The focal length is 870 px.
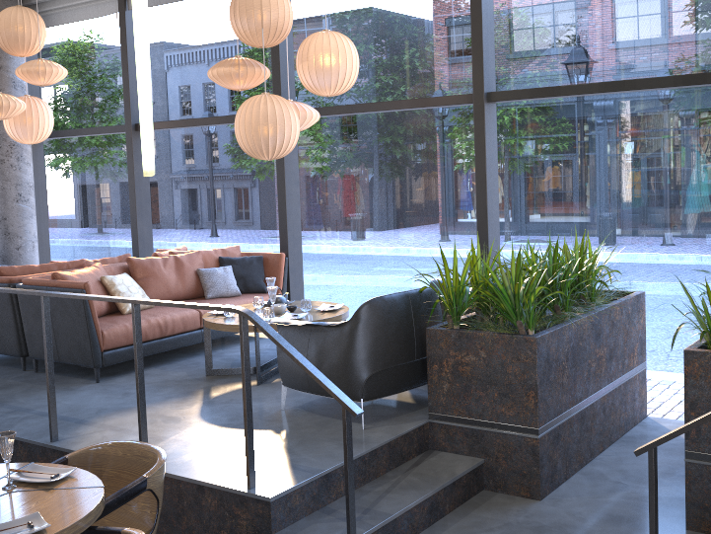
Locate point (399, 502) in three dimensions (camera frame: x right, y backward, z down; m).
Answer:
(0.22, -4.37, 1.16)

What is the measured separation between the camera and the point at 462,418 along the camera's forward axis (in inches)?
197

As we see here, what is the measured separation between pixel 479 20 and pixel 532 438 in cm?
340

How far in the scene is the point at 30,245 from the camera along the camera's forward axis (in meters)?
10.0

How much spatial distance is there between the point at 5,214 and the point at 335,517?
703 cm

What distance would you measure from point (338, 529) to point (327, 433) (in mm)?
916

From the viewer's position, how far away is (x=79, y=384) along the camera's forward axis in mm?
6432

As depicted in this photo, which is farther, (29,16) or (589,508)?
(29,16)

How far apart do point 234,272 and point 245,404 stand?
152 inches

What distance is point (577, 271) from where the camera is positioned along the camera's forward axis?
223 inches

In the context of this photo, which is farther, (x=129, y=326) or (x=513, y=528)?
(x=129, y=326)

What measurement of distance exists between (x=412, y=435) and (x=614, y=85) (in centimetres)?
294

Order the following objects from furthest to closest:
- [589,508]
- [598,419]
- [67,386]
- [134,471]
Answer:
[67,386] > [598,419] > [589,508] > [134,471]

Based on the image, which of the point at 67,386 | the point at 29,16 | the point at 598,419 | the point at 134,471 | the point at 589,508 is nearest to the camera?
the point at 134,471

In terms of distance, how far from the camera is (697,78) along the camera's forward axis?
5788mm

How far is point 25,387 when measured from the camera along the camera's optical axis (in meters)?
6.42

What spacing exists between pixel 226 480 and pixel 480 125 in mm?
3618

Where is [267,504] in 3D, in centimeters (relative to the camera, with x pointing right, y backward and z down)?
(-40, -406, 108)

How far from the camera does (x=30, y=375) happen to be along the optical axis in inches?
268

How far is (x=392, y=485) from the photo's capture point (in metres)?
4.62

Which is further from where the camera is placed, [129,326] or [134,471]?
[129,326]

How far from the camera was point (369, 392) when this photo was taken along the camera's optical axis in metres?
5.01

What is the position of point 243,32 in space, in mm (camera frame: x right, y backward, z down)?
(-811, -6291, -1695)
